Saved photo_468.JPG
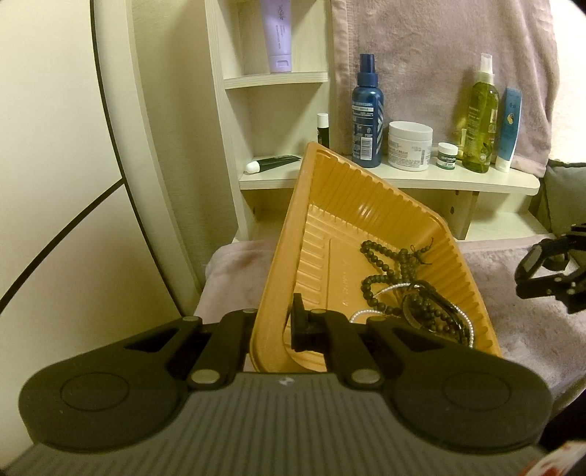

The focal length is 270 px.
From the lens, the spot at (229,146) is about 0.318 m away.
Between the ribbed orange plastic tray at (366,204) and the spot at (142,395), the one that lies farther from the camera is the ribbed orange plastic tray at (366,204).
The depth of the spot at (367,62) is 0.279 m.
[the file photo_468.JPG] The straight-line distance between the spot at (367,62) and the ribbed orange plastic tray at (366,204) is 0.181 m.
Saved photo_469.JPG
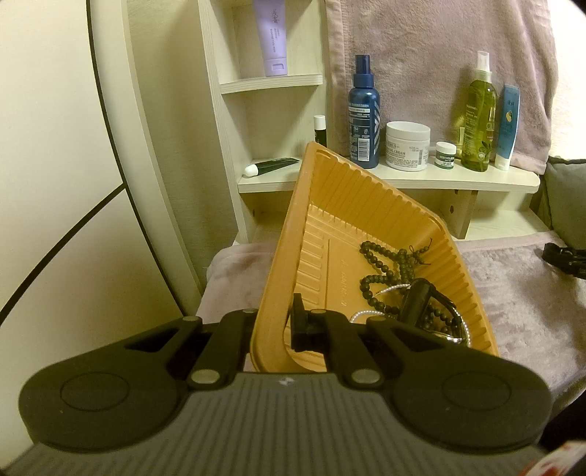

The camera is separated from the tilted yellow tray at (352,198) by 0.317 m.
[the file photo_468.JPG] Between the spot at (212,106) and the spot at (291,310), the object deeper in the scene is the spot at (212,106).
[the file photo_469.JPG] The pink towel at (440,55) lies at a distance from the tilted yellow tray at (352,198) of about 0.255 m.
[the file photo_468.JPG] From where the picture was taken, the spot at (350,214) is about 0.327 m away.
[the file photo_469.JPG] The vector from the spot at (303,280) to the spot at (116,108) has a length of 0.390 m.
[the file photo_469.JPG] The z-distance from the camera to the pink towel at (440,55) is 0.280 m.
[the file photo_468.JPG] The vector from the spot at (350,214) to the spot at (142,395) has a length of 0.306 m.
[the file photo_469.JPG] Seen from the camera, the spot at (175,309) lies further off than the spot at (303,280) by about 0.359 m.
